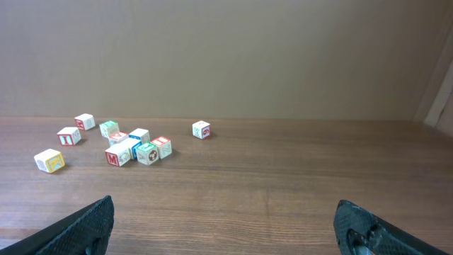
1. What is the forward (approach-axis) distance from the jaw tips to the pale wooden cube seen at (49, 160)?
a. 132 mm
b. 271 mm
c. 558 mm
b.
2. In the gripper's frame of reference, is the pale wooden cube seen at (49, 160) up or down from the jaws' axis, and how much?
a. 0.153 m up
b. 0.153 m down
b.
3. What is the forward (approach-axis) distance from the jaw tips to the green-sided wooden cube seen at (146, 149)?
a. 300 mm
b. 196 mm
a.
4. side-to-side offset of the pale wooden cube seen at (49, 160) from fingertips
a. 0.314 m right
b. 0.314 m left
b.
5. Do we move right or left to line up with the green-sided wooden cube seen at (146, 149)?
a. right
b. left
b.
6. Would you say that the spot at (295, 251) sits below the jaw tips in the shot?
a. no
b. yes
b.
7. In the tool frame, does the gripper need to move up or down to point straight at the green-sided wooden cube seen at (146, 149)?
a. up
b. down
b.
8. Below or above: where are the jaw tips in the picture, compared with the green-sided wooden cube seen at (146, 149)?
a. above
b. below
b.
